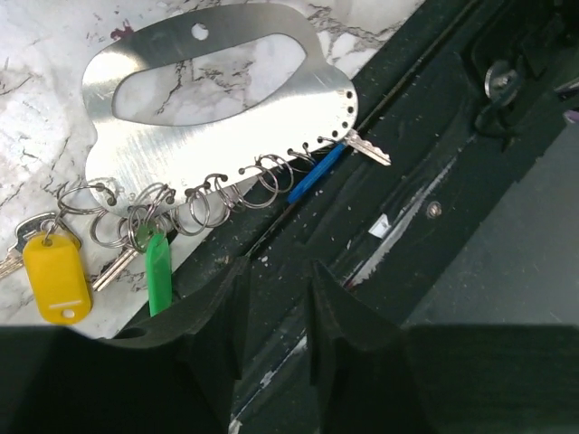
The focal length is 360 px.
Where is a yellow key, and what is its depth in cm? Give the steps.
Location: (52, 264)
Edge pixels: (43, 233), (72, 323)
Span in the image = √((72 − 43)² + (323 − 233)²) = 95 px
Actual span ≈ 4.7 cm
Depth = focal length × actual span / span in the image = 360 × 4.7 / 95 = 17.8 cm
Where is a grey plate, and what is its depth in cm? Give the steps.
Location: (133, 155)
Edge pixels: (96, 142), (322, 54)
Span in the image = √((322 − 96)² + (142 − 54)²) = 243 px
Actual span ≈ 12.6 cm
Depth = focal length × actual span / span in the image = 360 × 12.6 / 243 = 18.7 cm
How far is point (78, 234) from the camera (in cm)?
17.0
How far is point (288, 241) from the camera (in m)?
0.217
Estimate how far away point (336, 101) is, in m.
0.205
